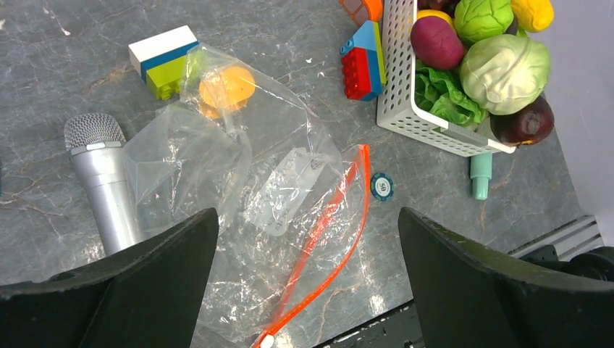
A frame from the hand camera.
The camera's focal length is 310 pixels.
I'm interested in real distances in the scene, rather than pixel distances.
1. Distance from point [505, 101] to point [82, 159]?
43.5 centimeters
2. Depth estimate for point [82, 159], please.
25.4 centimeters
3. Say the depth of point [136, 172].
28.1 centimeters
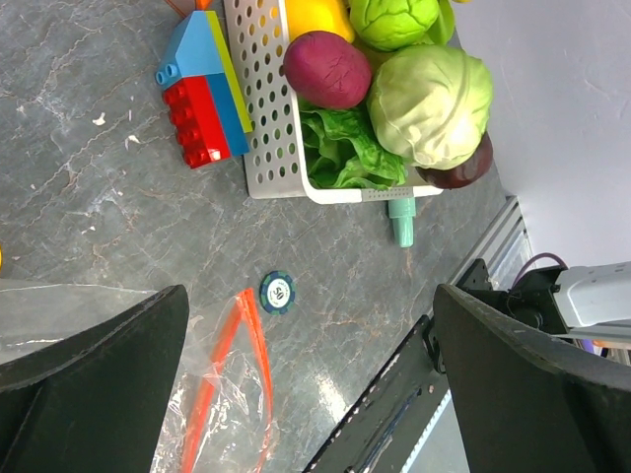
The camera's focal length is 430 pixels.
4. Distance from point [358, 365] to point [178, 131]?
30.2 centimeters
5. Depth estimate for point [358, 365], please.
46.7 centimeters
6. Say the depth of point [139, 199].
31.2 centimeters
